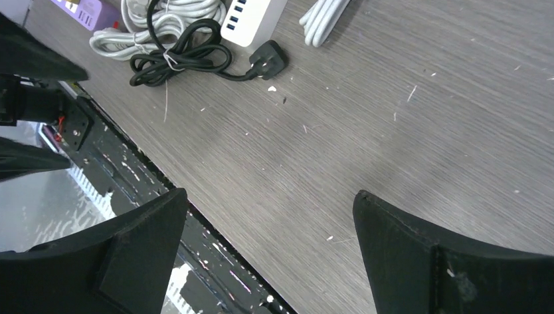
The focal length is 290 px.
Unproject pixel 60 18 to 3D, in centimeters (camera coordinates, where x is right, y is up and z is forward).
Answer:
(-41.1, 26.2, 53.8)

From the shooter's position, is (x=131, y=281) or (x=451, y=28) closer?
(x=131, y=281)

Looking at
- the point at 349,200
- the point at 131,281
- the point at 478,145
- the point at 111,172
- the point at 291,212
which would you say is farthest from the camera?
the point at 111,172

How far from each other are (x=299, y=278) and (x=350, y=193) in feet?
0.38

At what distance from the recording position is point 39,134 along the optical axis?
56.3 centimetres

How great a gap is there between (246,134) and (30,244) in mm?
550

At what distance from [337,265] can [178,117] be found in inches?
11.31

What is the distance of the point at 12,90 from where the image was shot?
1.424ft

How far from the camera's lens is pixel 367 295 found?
295mm

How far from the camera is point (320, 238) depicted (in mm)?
317

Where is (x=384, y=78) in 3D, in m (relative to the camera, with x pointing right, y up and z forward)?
(0.108, 0.079, 0.291)

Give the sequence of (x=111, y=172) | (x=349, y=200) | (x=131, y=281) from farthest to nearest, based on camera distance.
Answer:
(x=111, y=172) > (x=349, y=200) > (x=131, y=281)

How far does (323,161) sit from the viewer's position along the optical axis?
1.040ft

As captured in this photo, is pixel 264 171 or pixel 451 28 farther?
pixel 264 171

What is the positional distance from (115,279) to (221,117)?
30.6cm

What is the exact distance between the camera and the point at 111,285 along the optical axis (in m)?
0.08

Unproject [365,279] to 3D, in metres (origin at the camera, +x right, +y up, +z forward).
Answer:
(0.092, -0.127, 0.296)

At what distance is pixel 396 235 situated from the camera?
96 millimetres

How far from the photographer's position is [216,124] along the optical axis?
38.0cm

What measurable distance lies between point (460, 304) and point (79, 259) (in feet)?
0.29

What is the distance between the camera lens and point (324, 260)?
0.32m

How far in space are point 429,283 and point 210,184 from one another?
0.33m

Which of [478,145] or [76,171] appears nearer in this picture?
[478,145]
